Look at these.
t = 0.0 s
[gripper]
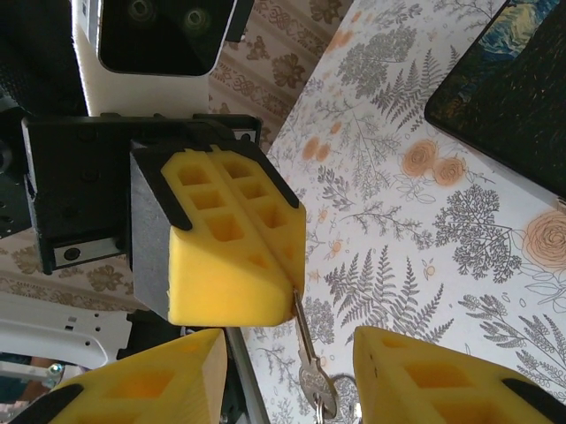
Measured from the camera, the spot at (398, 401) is 5.9 cm away.
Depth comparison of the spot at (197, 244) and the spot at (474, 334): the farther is the spot at (474, 334).
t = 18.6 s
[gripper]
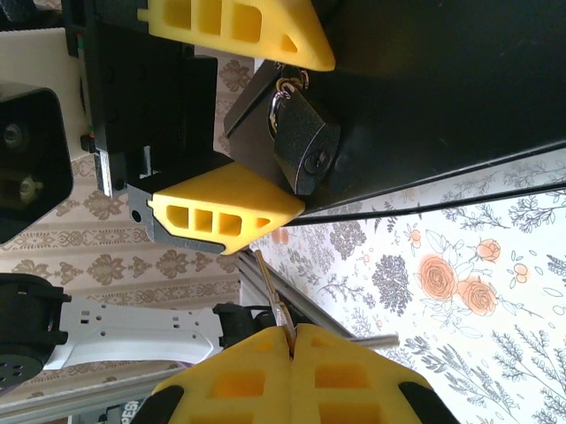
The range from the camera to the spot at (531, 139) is 7.4 cm.
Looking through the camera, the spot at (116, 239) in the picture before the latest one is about 14.4 cm away.
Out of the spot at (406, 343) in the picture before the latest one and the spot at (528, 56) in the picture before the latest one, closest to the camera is the spot at (406, 343) in the picture before the latest one.
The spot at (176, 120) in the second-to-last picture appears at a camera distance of 13.5 cm.
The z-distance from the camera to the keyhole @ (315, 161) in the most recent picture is 13.4 cm.
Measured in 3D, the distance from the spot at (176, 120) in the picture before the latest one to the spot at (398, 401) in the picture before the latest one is 12.0 cm.
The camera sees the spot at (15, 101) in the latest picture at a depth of 10.4 cm.
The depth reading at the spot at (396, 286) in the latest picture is 35.1 cm.
